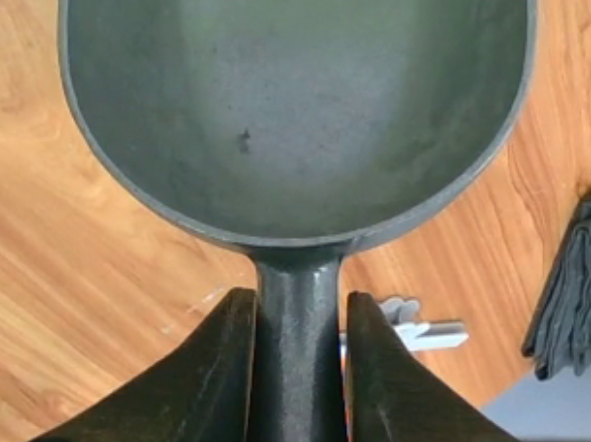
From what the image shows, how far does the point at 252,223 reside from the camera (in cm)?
12.8

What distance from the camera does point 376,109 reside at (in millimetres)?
148

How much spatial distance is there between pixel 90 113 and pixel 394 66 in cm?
6.0

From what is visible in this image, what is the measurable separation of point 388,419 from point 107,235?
0.307m

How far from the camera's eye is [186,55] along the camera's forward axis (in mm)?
148

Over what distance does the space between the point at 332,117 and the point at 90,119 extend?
0.047 meters

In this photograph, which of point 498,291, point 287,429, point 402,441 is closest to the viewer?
point 402,441

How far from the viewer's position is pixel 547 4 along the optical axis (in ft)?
1.335

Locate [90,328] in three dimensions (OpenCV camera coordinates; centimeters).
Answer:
(-10.7, 5.6, 40.2)

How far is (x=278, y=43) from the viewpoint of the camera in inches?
5.96

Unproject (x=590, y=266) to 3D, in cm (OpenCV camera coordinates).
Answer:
(21.6, 3.3, 54.1)

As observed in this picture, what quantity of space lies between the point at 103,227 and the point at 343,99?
0.245 metres

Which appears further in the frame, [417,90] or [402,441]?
[417,90]

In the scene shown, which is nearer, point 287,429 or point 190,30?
point 287,429

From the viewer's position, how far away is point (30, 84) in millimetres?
315

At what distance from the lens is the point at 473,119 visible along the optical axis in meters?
0.132

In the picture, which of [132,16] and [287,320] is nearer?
[287,320]

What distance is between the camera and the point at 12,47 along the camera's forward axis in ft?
0.994

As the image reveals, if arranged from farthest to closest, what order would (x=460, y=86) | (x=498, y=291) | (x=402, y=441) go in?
(x=498, y=291) → (x=460, y=86) → (x=402, y=441)

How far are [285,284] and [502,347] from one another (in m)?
0.506

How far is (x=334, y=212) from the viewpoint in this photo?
0.133 metres

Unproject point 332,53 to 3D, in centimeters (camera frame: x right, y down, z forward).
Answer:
(0.8, -3.4, 15.1)
